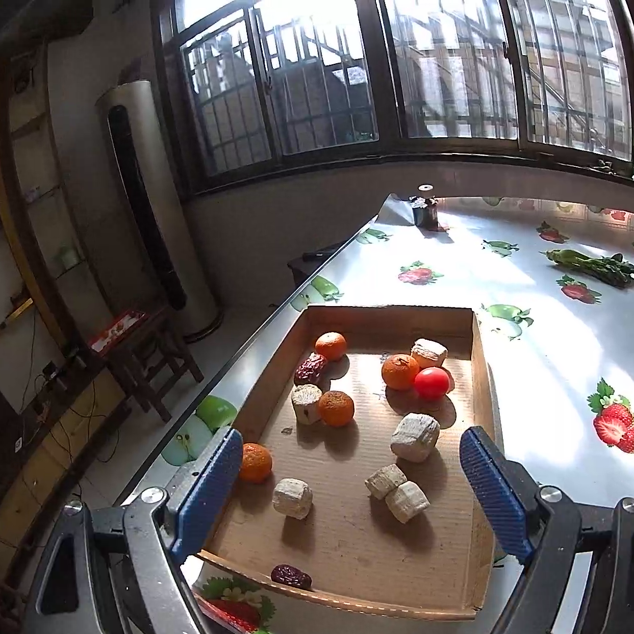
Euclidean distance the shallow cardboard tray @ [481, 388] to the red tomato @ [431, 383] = 1.8 inches
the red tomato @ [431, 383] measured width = 1.3 inches
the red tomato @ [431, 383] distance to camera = 10.6 inches
